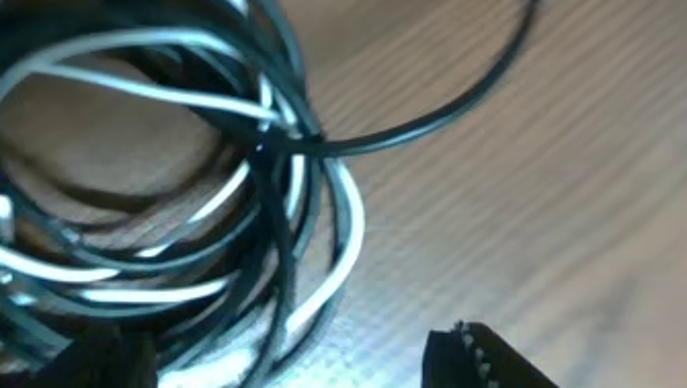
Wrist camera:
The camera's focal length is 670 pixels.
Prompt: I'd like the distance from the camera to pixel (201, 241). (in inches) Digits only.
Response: 7.5

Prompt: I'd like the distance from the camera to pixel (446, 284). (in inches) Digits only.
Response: 8.9

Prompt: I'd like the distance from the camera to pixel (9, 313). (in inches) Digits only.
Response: 6.6

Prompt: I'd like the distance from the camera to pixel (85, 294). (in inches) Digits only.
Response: 6.9

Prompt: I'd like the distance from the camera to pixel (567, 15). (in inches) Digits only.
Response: 9.4

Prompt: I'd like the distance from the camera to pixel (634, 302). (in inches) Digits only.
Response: 10.1

